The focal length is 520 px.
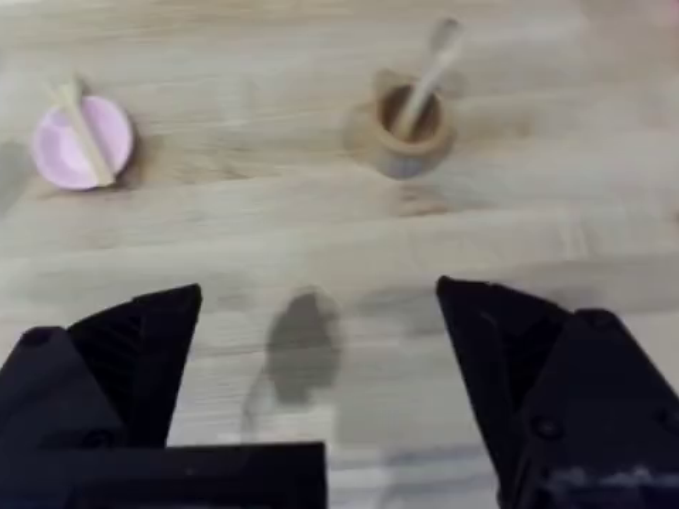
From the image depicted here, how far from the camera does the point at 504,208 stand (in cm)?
40.7

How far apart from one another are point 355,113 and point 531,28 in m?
0.162

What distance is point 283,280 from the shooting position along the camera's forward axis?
397 mm

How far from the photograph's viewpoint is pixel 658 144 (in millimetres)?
416

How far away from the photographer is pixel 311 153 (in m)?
0.414

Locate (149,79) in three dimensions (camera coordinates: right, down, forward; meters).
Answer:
(-0.160, -0.147, 0.424)

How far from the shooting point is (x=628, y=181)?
1.348 ft

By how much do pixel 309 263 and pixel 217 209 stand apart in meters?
0.085

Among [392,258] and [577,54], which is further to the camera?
[577,54]

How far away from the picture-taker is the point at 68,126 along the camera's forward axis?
412mm

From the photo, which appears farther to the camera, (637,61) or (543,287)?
(637,61)

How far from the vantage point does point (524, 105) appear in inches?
16.57

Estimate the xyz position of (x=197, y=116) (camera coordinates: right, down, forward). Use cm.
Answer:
(-11.7, -11.4, 41.9)

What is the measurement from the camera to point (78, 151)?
41.0 cm

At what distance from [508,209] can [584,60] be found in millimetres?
143

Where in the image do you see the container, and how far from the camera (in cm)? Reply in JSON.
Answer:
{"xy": [406, 130], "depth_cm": 37.5}

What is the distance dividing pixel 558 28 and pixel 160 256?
0.372m
